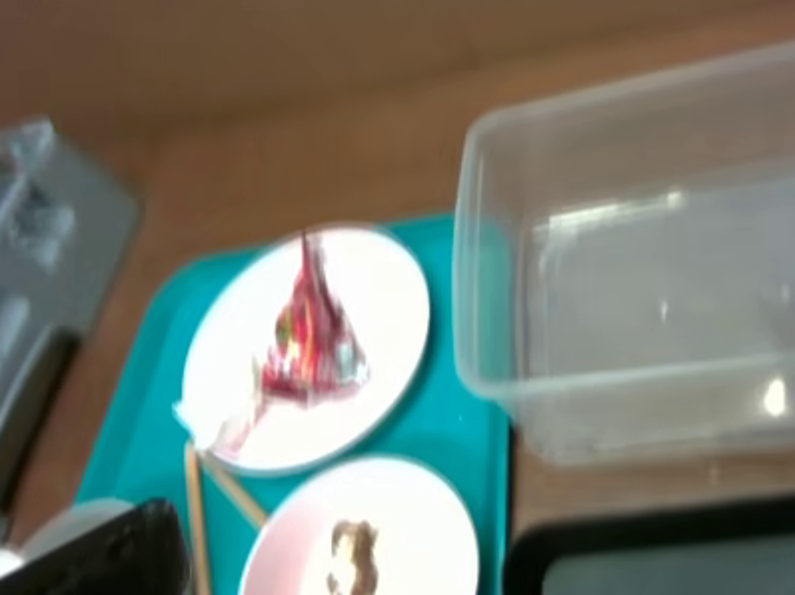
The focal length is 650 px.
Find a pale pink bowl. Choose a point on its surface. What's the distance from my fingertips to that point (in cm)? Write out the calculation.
Where the fingertips would meet: at (490, 536), depth: about 9.5 cm
Pale pink bowl: at (388, 492), depth: about 34.8 cm
Forward = object depth - fingertip depth = 34.8 - 9.5 = 25.3 cm
Right of the fingertips: about -5.5 cm
Down from the fingertips: about 6.9 cm
Total distance = sqrt(forward^2 + right^2 + down^2) = sqrt(25.3^2 + (-5.5)^2 + 6.9^2) = 26.8 cm
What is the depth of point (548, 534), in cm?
33.8
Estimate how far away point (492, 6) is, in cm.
55.7
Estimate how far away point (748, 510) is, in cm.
31.0
